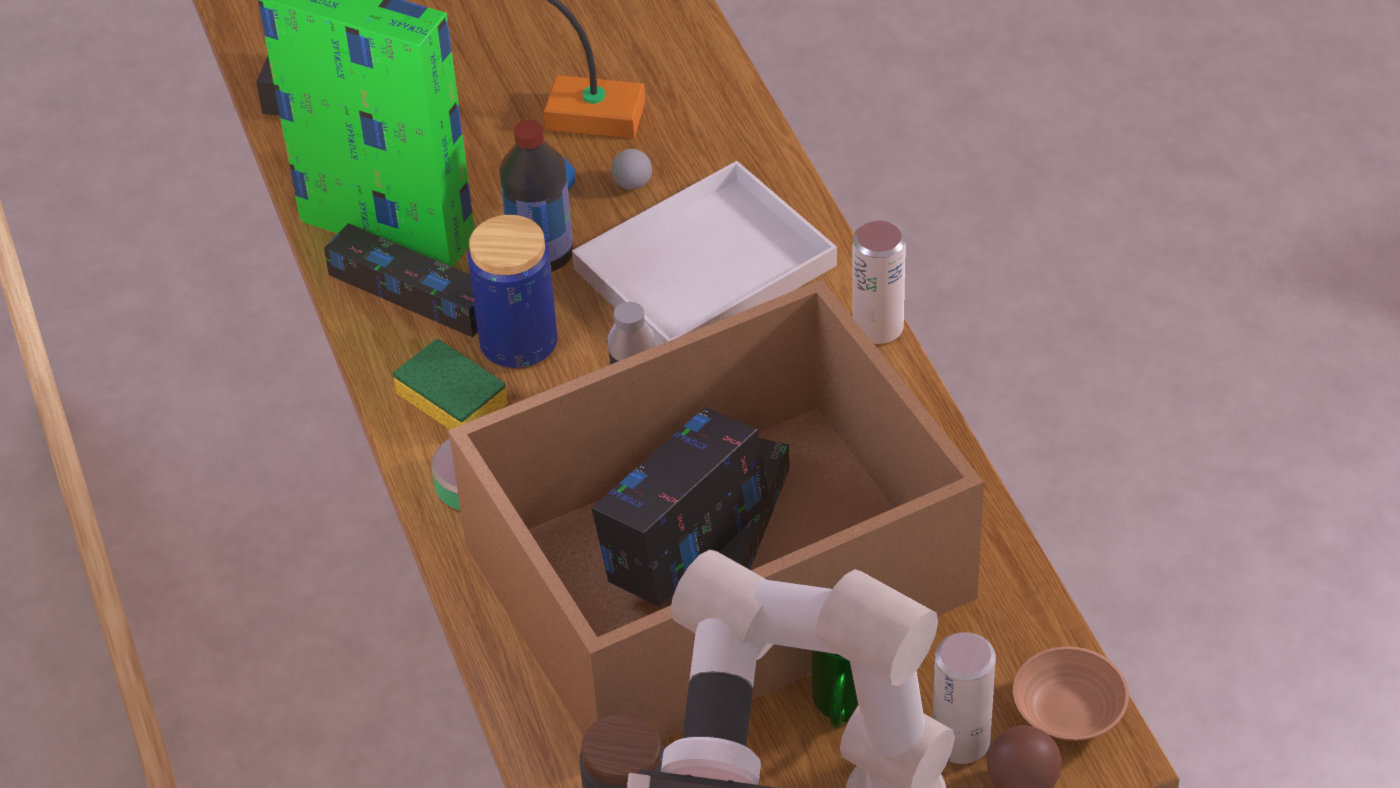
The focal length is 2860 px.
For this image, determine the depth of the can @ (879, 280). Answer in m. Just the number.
2.9
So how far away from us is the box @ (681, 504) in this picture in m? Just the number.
2.7
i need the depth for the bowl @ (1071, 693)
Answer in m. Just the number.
2.6
